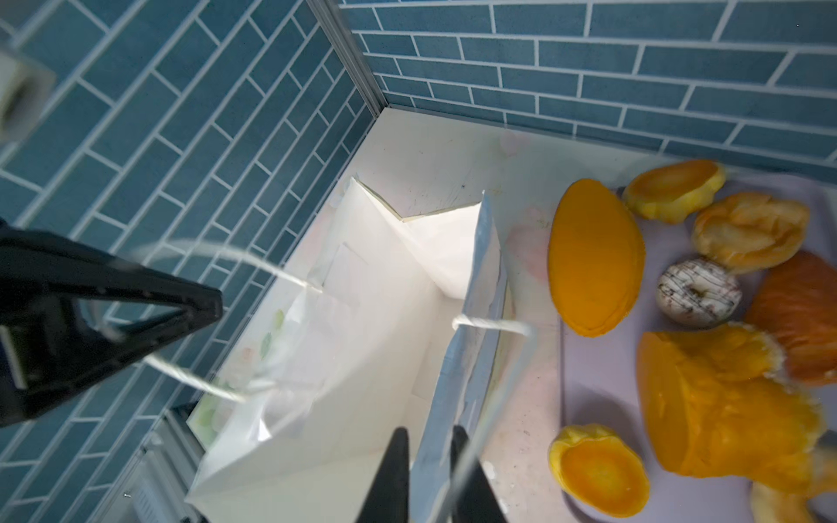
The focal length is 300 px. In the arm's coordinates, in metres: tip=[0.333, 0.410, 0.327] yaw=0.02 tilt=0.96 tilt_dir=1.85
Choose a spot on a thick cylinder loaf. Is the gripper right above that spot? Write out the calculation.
Thick cylinder loaf: at (725, 398)
Spot straight below the gripper: (512, 428)
Offset right in the picture ≈ 0.170 m
Offset up in the picture ≈ 0.020 m
Picture right, in the arm's axes = (cos(yaw), sin(yaw)) = (cos(0.02), sin(0.02)) = (1.000, 0.020)
Picture up, in the arm's axes = (-sin(yaw), cos(yaw)) = (-0.020, 1.000)
Move = offset right * picture right + offset up * picture up = 0.170 * (1.000, 0.020) + 0.020 * (-0.020, 1.000) = (0.170, 0.023) m
Target = tip + move = (0.333, 0.410) + (0.170, 0.023) = (0.503, 0.433) m
Length of the move = sqrt(0.170^2 + 0.023^2) = 0.172 m
Lined up (within 0.02 m)? 0.172 >= 0.02, so no
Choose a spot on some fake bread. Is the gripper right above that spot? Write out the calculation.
Fake bread: at (593, 267)
Spot straight below the gripper: (512, 428)
Offset right in the picture ≈ 0.115 m
Offset up in the picture ≈ 0.153 m
Picture right, in the arm's axes = (cos(yaw), sin(yaw)) = (cos(0.02), sin(0.02)) = (1.000, 0.020)
Picture up, in the arm's axes = (-sin(yaw), cos(yaw)) = (-0.020, 1.000)
Move = offset right * picture right + offset up * picture up = 0.115 * (1.000, 0.020) + 0.153 * (-0.020, 1.000) = (0.112, 0.155) m
Target = tip + move = (0.333, 0.410) + (0.112, 0.155) = (0.445, 0.565) m
Length of the move = sqrt(0.112^2 + 0.155^2) = 0.191 m
Lined up (within 0.02 m)? 0.191 >= 0.02, so no
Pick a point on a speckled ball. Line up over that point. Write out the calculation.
Speckled ball: at (700, 292)
Spot straight below the gripper: (512, 428)
Offset right in the picture ≈ 0.215 m
Offset up in the picture ≈ 0.122 m
Picture right, in the arm's axes = (cos(yaw), sin(yaw)) = (cos(0.02), sin(0.02)) = (1.000, 0.020)
Picture up, in the arm's axes = (-sin(yaw), cos(yaw)) = (-0.020, 1.000)
Move = offset right * picture right + offset up * picture up = 0.215 * (1.000, 0.020) + 0.122 * (-0.020, 1.000) = (0.213, 0.126) m
Target = tip + move = (0.333, 0.410) + (0.213, 0.126) = (0.546, 0.536) m
Length of the move = sqrt(0.213^2 + 0.126^2) = 0.247 m
Lined up before moving (within 0.02 m)? 0.247 >= 0.02, so no
